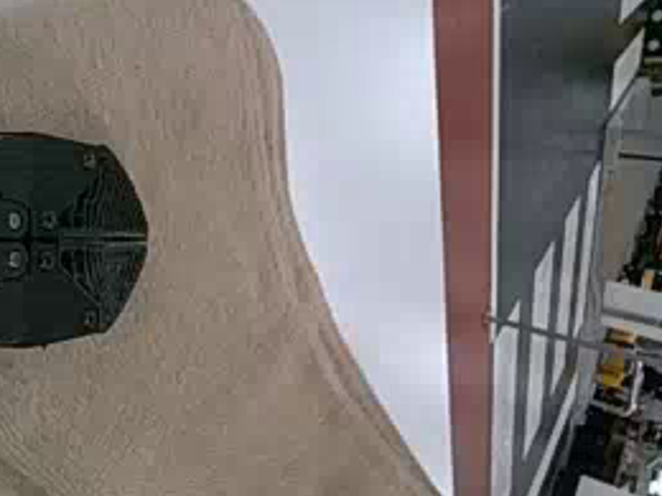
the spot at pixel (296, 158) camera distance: 33 centimeters
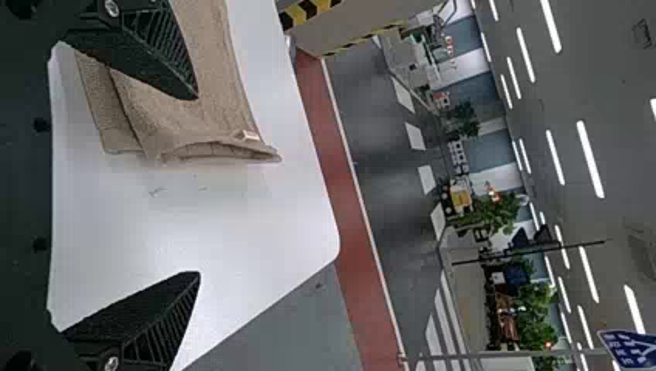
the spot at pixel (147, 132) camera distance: 24 centimeters
